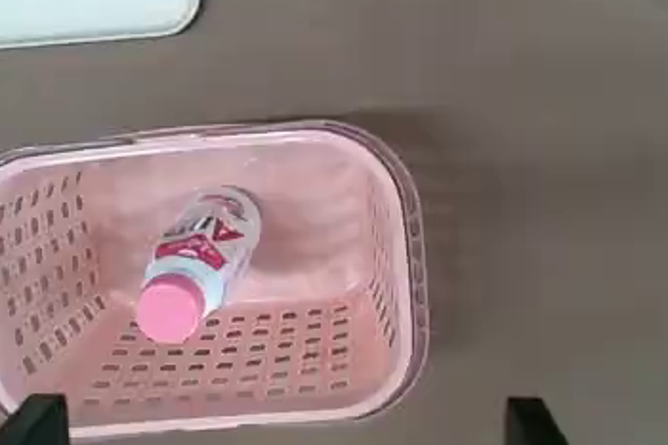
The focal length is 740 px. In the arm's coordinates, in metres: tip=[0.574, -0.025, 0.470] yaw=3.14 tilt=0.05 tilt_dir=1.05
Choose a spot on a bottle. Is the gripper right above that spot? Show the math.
Bottle: pixel (193, 262)
Where the gripper would land: (343, 134)
Gap right in the image: about -0.090 m
Gap up in the image: about -0.059 m
Image right, in the arm's axes = (cos(yaw), sin(yaw)) = (cos(3.14), sin(3.14)) = (-1.000, 0.002)
Image up, in the arm's axes = (-sin(yaw), cos(yaw)) = (-0.002, -1.000)
Move = gap right * image right + gap up * image up = -0.090 * (-1.000, 0.002) + (-0.059) * (-0.002, -1.000) = (0.090, 0.059) m
Target = tip + move = (0.574, -0.025) + (0.090, 0.059) = (0.664, 0.034) m
Distance to move = sqrt(0.090^2 + 0.059^2) = 0.108 m
Lined up (within 0.02 m)? 0.108 >= 0.02, so no
